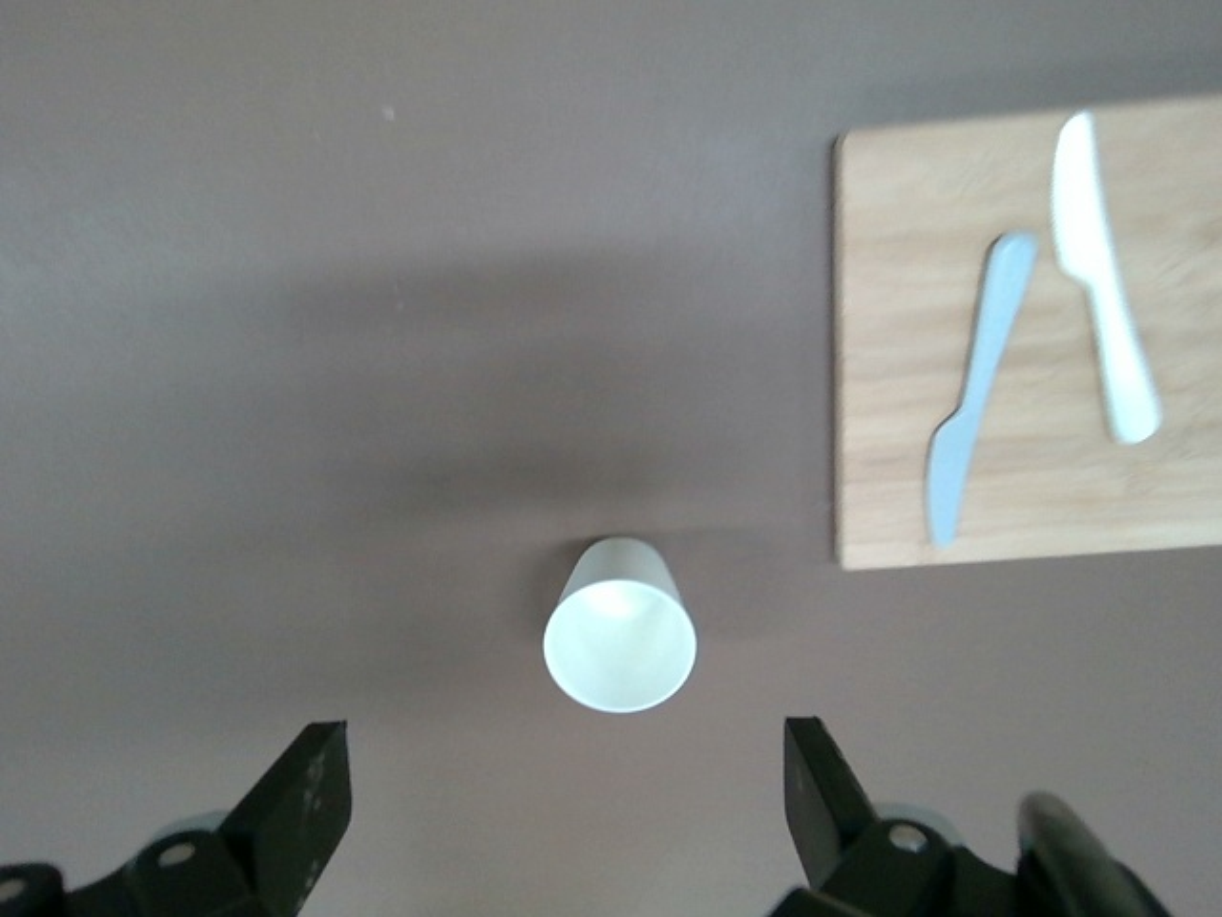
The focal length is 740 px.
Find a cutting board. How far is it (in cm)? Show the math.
Pixel: (927, 191)
Endpoints: (1027, 114), (1030, 556)
Span in pixels = sqrt((1030 - 1027)^2 + (556 - 114)^2) = 442 px
Actual span ≈ 23.8 cm
Depth = focal length * actual span / span in pixels = 740 * 23.8 / 442 = 39.8 cm
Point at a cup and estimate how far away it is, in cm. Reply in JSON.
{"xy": [638, 612], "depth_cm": 44.5}
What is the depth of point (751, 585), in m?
0.449
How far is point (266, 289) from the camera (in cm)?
40.2
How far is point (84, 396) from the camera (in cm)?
42.2
